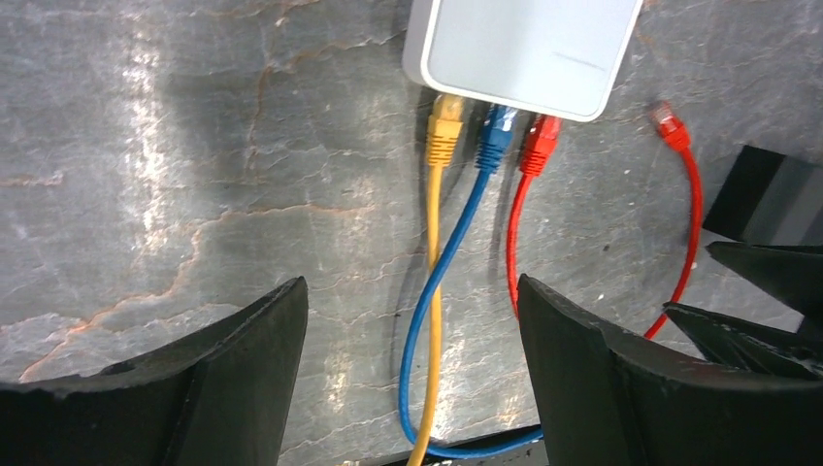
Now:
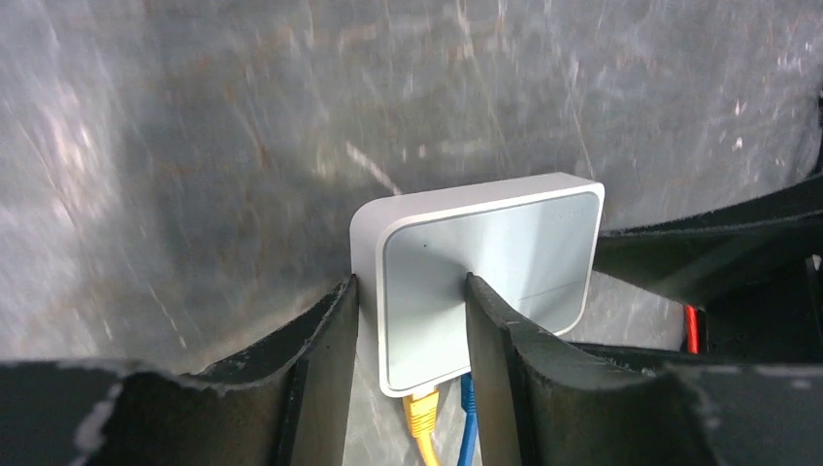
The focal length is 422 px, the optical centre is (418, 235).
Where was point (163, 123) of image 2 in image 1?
out of view
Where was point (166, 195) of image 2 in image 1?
out of view
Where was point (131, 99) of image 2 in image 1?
out of view
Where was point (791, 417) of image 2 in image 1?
on the gripper
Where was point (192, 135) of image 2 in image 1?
out of view
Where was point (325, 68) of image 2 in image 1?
out of view
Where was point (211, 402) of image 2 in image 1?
on the gripper
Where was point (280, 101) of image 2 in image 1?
out of view
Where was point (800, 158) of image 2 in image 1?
out of view
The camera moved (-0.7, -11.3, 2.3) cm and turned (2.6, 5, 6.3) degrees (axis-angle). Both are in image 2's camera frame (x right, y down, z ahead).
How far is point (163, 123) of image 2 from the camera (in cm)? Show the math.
Same point in image 1: out of view, so can't triangulate
Depth by eye ≈ 10.8 cm
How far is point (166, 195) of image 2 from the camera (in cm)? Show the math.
Same point in image 1: out of view, so can't triangulate
Depth by eye ≈ 11.4 cm
